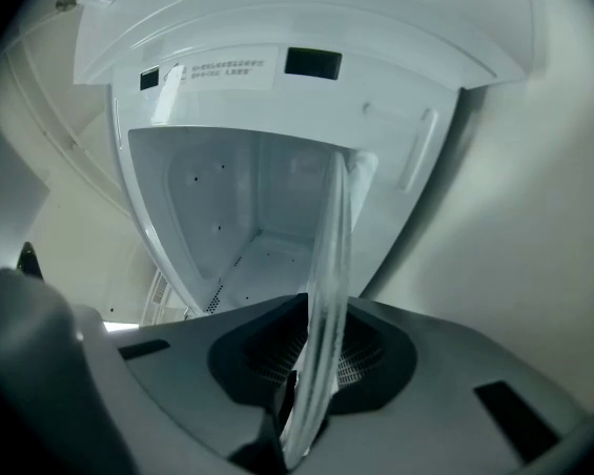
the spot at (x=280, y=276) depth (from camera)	351 millimetres
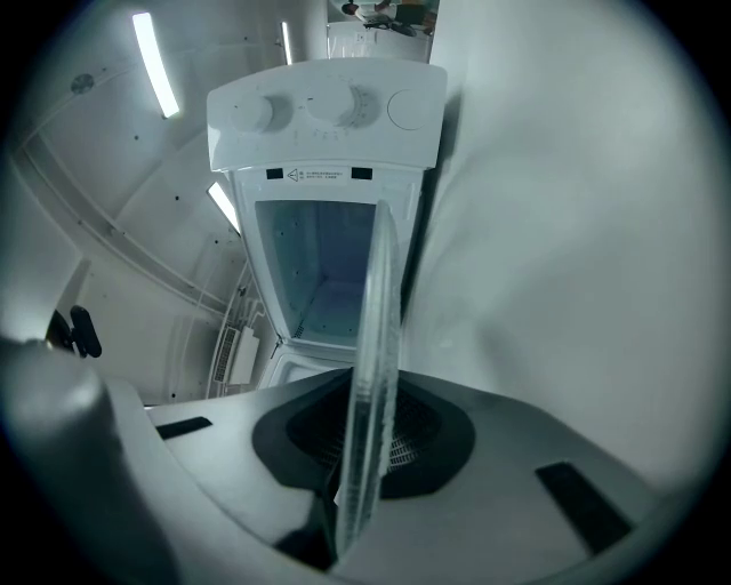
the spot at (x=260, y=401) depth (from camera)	61 millimetres
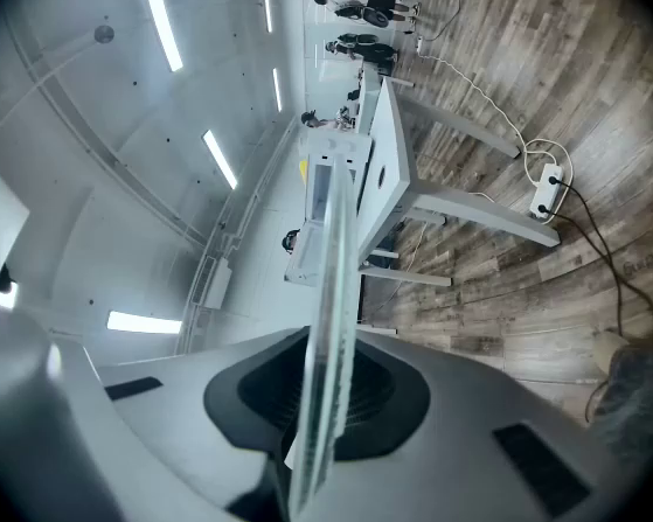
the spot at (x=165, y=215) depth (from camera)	2074 millimetres
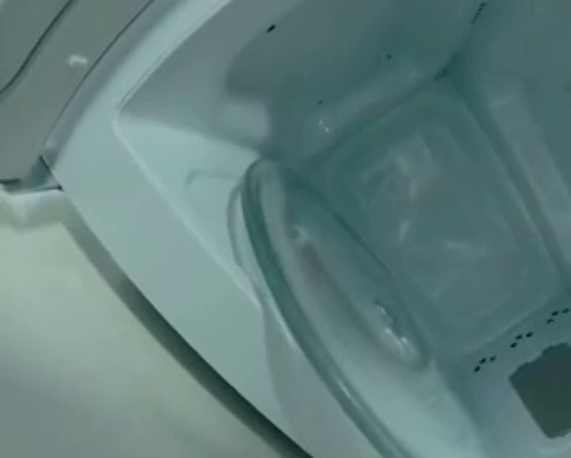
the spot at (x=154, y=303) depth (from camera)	104 millimetres
